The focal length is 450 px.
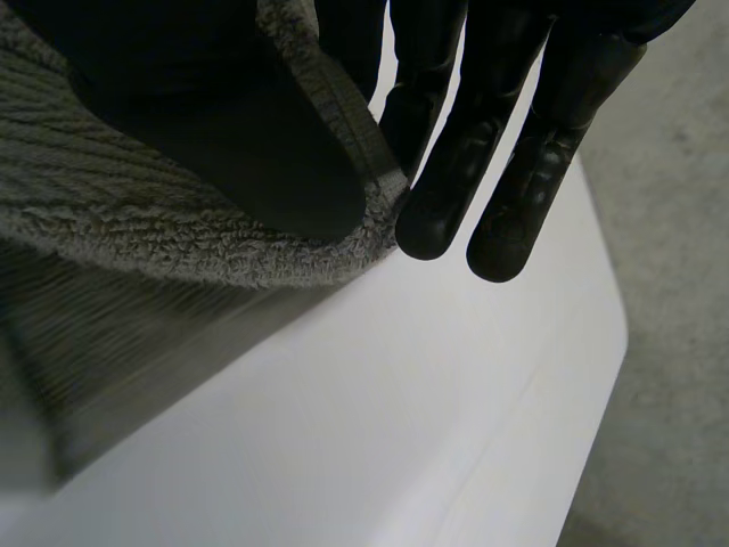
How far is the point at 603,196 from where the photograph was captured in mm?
569

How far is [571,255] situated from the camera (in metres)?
0.491

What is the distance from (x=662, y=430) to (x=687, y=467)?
0.063 meters

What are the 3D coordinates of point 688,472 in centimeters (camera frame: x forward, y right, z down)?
(63.4, 46.8, 28.9)

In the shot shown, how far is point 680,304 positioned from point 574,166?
221 mm

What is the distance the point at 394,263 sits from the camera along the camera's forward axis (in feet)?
0.884

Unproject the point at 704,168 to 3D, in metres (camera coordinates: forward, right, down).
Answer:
(0.496, 0.384, -0.114)

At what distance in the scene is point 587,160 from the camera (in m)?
0.563

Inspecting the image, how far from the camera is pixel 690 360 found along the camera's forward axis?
0.576 meters

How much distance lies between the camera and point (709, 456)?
1.991ft

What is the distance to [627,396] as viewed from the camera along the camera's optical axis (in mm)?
646

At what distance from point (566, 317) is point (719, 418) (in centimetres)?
32.6

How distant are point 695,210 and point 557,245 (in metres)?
0.194

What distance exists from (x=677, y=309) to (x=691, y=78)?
0.275 m

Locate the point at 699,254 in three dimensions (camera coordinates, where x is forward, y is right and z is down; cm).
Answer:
(52.8, 40.3, -1.8)

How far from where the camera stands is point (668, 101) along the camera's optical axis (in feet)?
1.620

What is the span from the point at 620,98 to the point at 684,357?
0.341 metres

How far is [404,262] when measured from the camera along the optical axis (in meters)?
0.278
